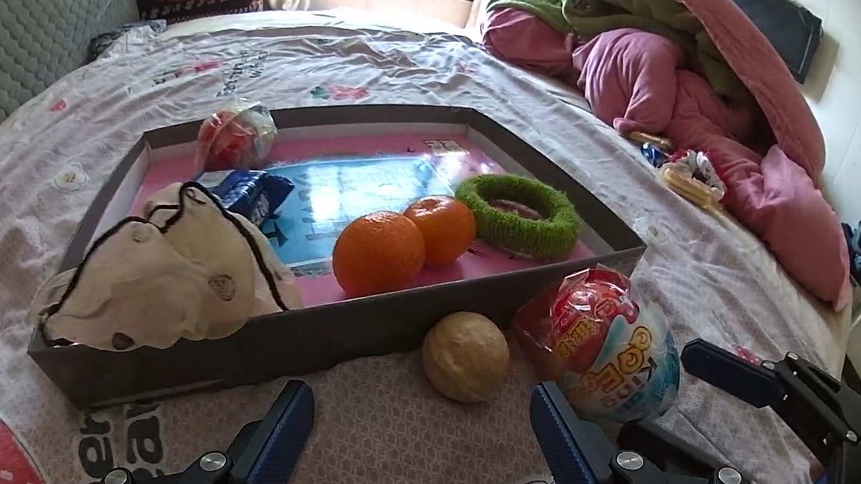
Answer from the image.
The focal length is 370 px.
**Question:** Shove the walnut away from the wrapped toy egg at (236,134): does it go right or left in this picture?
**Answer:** right

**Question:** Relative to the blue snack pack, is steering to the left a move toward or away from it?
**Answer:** toward

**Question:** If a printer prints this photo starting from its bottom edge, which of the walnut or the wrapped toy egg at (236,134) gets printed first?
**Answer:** the walnut

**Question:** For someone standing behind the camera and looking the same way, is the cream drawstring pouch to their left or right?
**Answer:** left

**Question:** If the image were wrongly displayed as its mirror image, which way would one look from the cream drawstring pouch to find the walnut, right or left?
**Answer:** left

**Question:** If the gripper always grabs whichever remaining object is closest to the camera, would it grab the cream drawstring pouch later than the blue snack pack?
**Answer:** no

